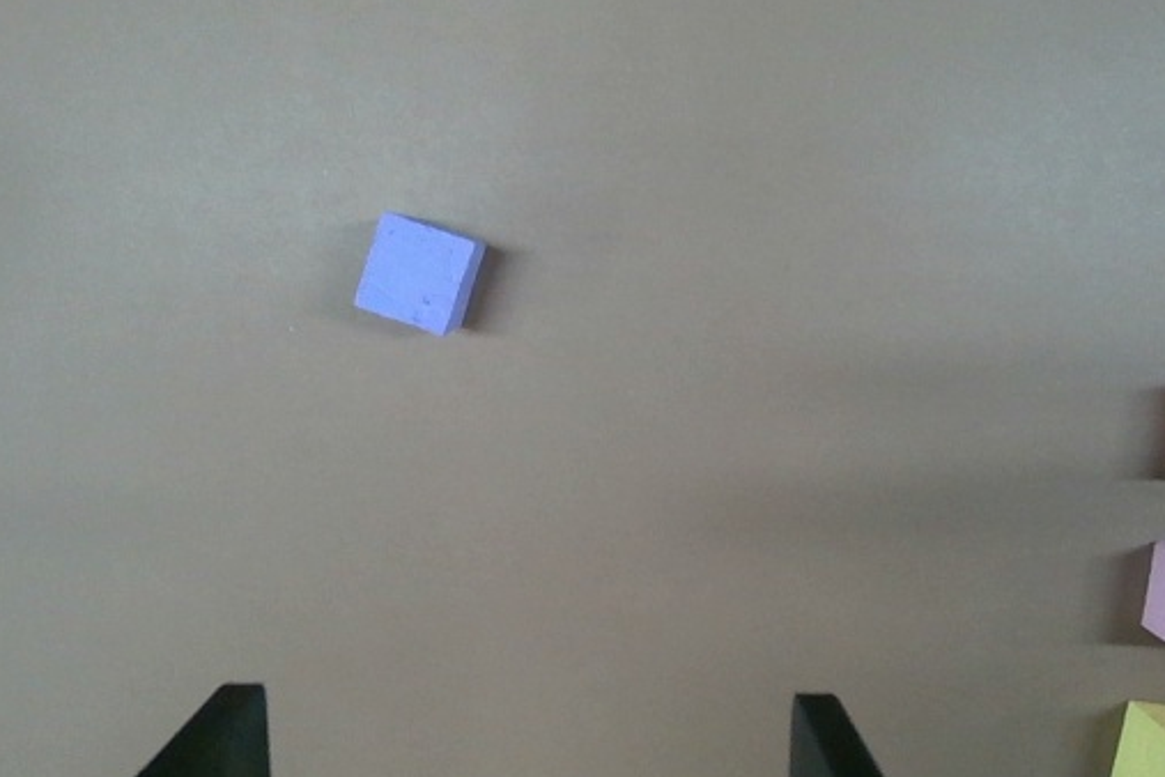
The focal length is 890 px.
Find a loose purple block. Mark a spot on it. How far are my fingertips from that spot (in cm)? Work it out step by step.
Where the fingertips would meet: pixel (530, 739), depth ≈ 16.4 cm
Loose purple block: pixel (419, 272), depth ≈ 53.6 cm
Forward = object depth - fingertip depth = 53.6 - 16.4 = 37.2 cm
Right of the fingertips ≈ -9.0 cm
Down from the fingertips ≈ -14.1 cm
Distance = √(forward² + right² + down²) = √(37.2² + (-9.0)² + (-14.1)²) = 40.8 cm
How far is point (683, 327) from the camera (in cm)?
59.6
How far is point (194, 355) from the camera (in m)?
0.612
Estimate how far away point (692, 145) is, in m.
0.577
